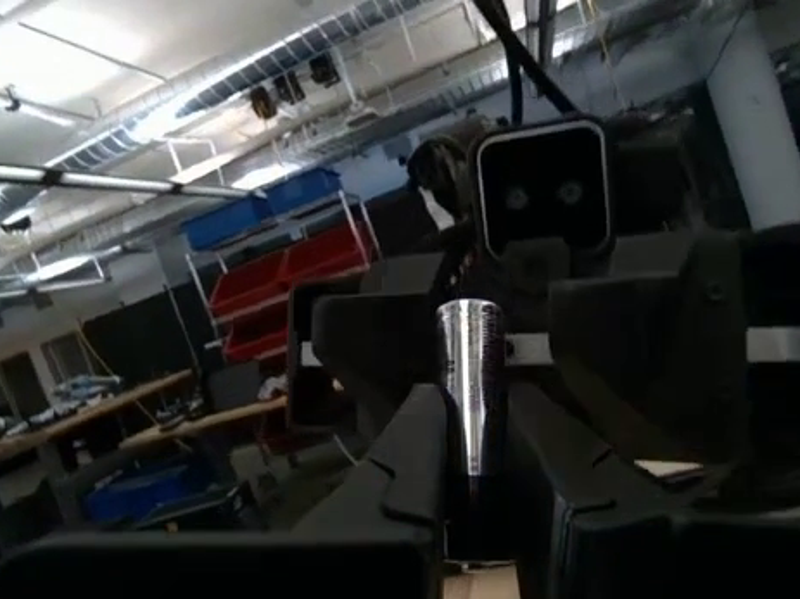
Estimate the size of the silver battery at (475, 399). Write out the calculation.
True span ≈ 3.1 cm
Edge pixels: (468, 299), (481, 474)
Span in the image = √((481 - 468)² + (474 - 299)²) = 175 px
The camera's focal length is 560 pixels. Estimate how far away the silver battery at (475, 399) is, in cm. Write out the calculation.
Depth = focal length × true span / span in the image = 560 × 3.1 / 175 = 9.9 cm
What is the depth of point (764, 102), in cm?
441.7
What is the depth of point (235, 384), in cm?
283.4
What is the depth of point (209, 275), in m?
3.853
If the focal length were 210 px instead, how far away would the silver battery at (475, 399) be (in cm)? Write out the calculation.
Depth = focal length × true span / span in the image = 210 × 3.1 / 175 = 3.7 cm
